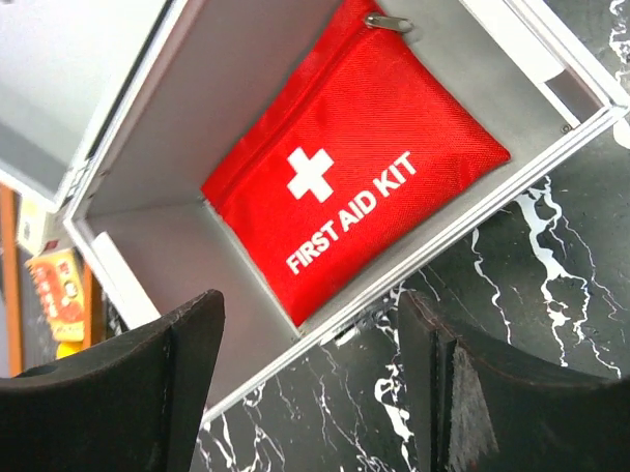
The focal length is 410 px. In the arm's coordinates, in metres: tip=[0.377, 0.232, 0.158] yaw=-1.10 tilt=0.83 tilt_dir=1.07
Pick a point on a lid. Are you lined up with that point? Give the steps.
Lid: at (62, 62)
Spot straight below the gripper: (419, 241)
Error right in the picture ≈ -0.174 m
Error up in the picture ≈ 0.101 m
Picture right, in the arm's axes = (cos(yaw), sin(yaw)) = (cos(-1.10), sin(-1.10)) = (0.454, -0.891)
Picture up, in the arm's axes = (-sin(yaw), cos(yaw)) = (0.891, 0.454)
Move = error right · picture right + error up · picture up = -0.174 · (0.454, -0.891) + 0.101 · (0.891, 0.454) = (0.011, 0.201) m
New position = tip + move = (0.377, 0.232) + (0.011, 0.201) = (0.388, 0.433) m
Length of the move = √(0.011² + 0.201²) = 0.201 m
Lined up (within 0.02 m)? 0.201 ≥ 0.02, so no
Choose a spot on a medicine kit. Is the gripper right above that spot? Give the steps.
Medicine kit: at (347, 171)
Spot straight below the gripper: (419, 241)
Error right in the picture ≈ -0.039 m
Error up in the picture ≈ 0.042 m
Picture right, in the arm's axes = (cos(yaw), sin(yaw)) = (cos(-1.10), sin(-1.10)) = (0.454, -0.891)
Picture up, in the arm's axes = (-sin(yaw), cos(yaw)) = (0.891, 0.454)
Move = error right · picture right + error up · picture up = -0.039 · (0.454, -0.891) + 0.042 · (0.891, 0.454) = (0.020, 0.054) m
New position = tip + move = (0.377, 0.232) + (0.020, 0.054) = (0.397, 0.286) m
Length of the move = √(0.020² + 0.054²) = 0.058 m
Lined up (within 0.02 m)? 0.058 ≥ 0.02, so no
